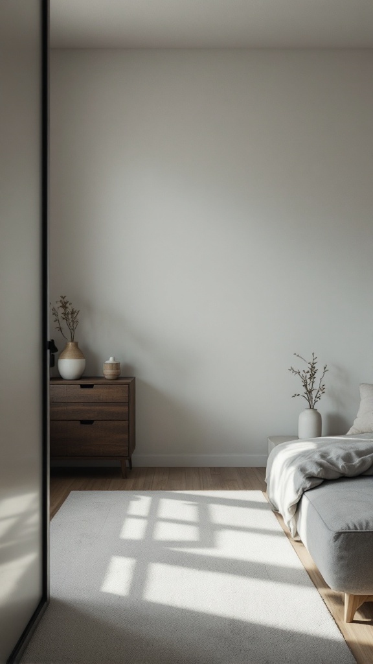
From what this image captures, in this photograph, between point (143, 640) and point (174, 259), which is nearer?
point (143, 640)

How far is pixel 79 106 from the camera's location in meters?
4.39

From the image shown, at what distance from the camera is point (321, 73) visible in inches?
173

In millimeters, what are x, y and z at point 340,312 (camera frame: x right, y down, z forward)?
(1223, -156, 4453)

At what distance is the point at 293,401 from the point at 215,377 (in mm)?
643

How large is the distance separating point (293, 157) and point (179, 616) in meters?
3.46

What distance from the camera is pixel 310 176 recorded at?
4.42 metres

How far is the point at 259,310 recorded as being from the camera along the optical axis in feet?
14.6

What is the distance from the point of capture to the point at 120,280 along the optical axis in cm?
444

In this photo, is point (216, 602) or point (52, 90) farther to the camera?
point (52, 90)

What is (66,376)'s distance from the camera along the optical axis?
4.11 meters

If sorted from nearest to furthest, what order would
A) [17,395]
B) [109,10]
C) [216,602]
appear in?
1. [17,395]
2. [216,602]
3. [109,10]

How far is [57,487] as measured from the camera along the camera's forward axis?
389cm

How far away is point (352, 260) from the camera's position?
4.45 meters

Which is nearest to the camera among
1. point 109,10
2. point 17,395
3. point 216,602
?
point 17,395

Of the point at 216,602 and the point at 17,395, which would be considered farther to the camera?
the point at 216,602

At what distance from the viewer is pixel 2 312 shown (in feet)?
5.59

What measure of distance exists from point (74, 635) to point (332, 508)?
1.10m

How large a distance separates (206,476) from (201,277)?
1.52m

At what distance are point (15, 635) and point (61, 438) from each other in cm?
221

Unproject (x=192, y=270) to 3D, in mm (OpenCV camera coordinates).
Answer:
(43, -483, 4438)

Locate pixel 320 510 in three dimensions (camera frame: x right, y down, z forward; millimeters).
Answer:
(553, 738, 2328)

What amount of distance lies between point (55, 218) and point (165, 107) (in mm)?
1216
